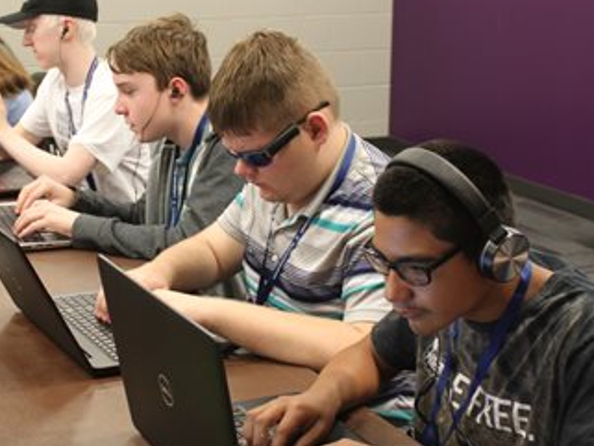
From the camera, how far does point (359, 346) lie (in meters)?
1.74

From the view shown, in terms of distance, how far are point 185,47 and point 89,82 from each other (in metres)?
0.81

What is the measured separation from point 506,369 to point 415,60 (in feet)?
17.1

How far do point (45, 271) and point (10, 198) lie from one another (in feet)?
2.20

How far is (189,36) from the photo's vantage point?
247 centimetres

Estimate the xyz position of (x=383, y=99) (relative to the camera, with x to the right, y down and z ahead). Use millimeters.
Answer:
(504, -720, 6837)

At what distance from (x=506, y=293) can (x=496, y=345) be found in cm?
7

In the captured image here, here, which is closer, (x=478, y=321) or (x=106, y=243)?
(x=478, y=321)

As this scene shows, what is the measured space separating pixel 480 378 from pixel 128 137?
1.72 meters

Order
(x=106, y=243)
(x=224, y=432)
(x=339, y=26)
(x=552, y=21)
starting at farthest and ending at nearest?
(x=339, y=26)
(x=552, y=21)
(x=106, y=243)
(x=224, y=432)

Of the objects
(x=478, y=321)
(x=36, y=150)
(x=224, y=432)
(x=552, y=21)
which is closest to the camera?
(x=224, y=432)

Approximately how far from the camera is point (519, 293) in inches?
58.0

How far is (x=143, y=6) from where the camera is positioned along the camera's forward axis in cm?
605

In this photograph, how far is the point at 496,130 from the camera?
597 cm

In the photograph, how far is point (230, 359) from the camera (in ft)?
6.19

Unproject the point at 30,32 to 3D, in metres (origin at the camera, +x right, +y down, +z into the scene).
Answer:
(-0.76, -0.54, 3.28)

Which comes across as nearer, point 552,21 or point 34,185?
point 34,185

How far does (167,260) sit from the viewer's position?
2.17 meters

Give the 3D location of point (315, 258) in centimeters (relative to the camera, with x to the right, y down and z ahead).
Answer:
(3, 6, 198)

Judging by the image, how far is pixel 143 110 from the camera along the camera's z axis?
246 cm

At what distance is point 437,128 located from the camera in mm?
6458

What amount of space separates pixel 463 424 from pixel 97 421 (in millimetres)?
511
